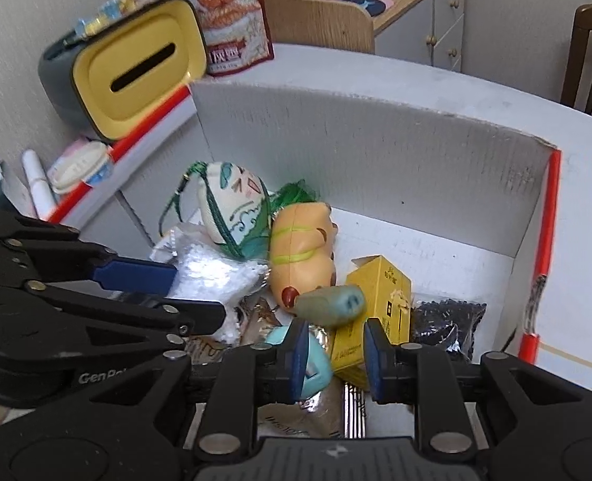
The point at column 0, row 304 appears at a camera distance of 105 mm.
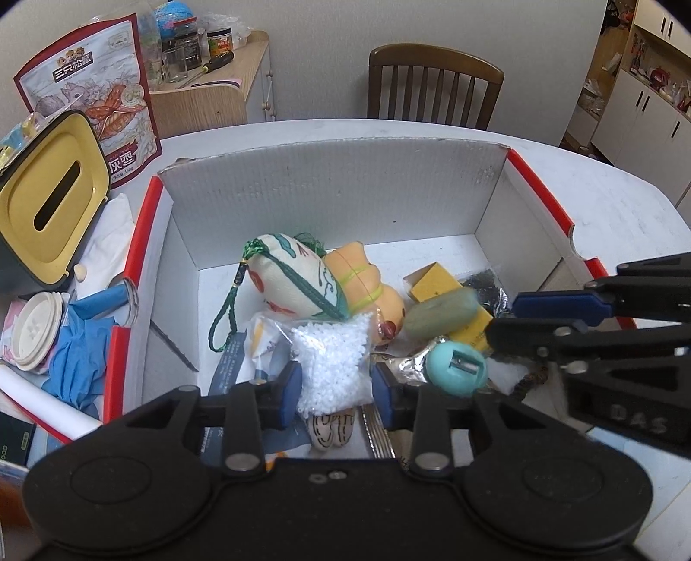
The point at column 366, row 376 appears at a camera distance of 176 mm.
